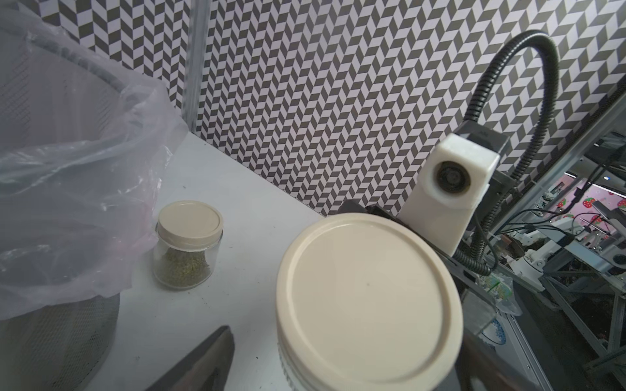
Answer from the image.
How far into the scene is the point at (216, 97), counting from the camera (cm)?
70.6 cm
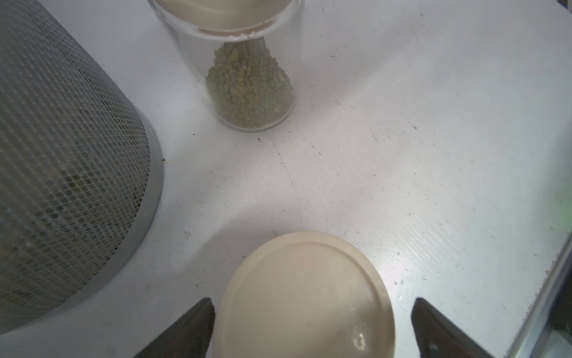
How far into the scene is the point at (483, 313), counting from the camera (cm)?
16.7 cm
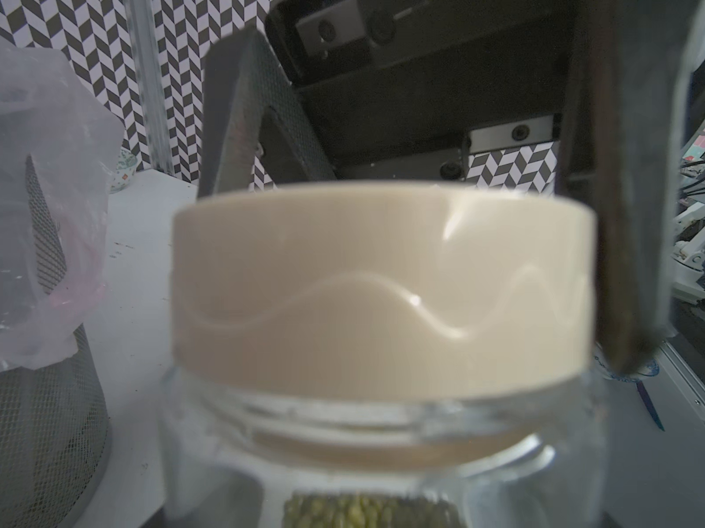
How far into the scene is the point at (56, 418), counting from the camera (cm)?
20.6 cm
